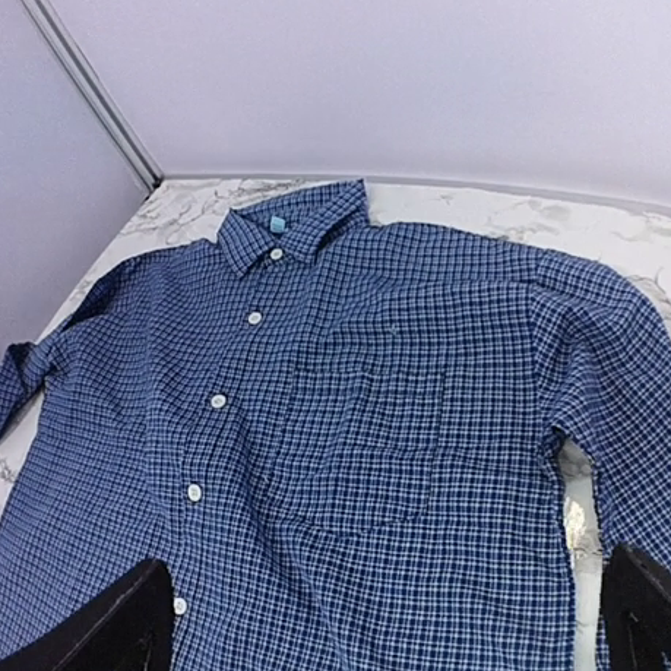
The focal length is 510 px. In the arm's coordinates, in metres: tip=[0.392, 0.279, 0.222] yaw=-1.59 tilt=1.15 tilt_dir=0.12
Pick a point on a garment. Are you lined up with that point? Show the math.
Garment: at (319, 412)
Going straight down, the gripper lands at: (486, 641)
Error right in the picture ≈ -0.111 m
Error up in the picture ≈ 0.175 m
Picture right, in the arm's axes = (cos(yaw), sin(yaw)) = (cos(-1.59), sin(-1.59)) = (-0.019, -1.000)
Picture up, in the arm's axes = (-sin(yaw), cos(yaw)) = (1.000, -0.019)
Move = error right × picture right + error up × picture up = -0.111 × (-0.019, -1.000) + 0.175 × (1.000, -0.019) = (0.177, 0.108) m
New position = tip + move = (0.392, 0.279) + (0.177, 0.108) = (0.569, 0.387) m
Length of the move = √(0.177² + 0.108²) = 0.207 m
Lined up (within 0.02 m)? 0.207 ≥ 0.02, so no
